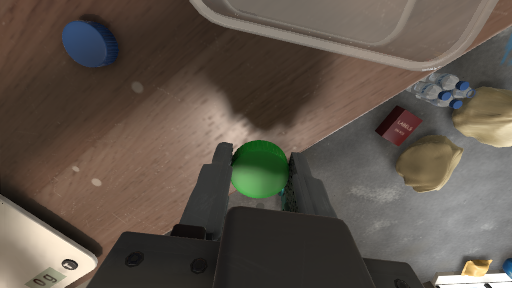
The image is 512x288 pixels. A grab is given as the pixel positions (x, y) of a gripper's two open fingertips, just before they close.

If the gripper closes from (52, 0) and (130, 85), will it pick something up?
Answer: Yes

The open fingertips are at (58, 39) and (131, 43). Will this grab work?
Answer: Yes

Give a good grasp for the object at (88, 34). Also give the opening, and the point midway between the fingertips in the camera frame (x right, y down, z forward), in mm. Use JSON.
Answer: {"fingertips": [[82, 3], [107, 79]], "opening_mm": 54, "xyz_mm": [-126, -78, 171]}

